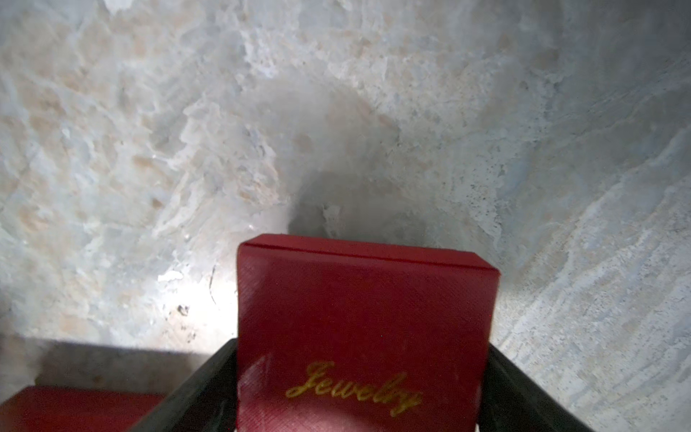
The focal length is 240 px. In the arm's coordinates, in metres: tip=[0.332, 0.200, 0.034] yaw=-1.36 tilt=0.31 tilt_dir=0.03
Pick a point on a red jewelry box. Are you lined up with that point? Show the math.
Red jewelry box: at (366, 318)
Going straight down, the gripper lands at: (353, 352)
Gap right in the image ≈ 0.003 m
Gap up in the image ≈ 0.023 m
Image right, in the arm's axes = (cos(yaw), sin(yaw)) = (cos(-1.36), sin(-1.36)) = (0.209, -0.978)
Image up, in the arm's axes = (-sin(yaw), cos(yaw)) = (0.978, 0.209)
Move = gap right · image right + gap up · image up = 0.003 · (0.209, -0.978) + 0.023 · (0.978, 0.209) = (0.023, 0.002) m
New position = tip + move = (0.332, 0.200) + (0.023, 0.002) = (0.355, 0.202) m
Length of the move = √(0.023² + 0.002²) = 0.023 m
Lined up (within 0.02 m)? 0.023 ≥ 0.02, so no
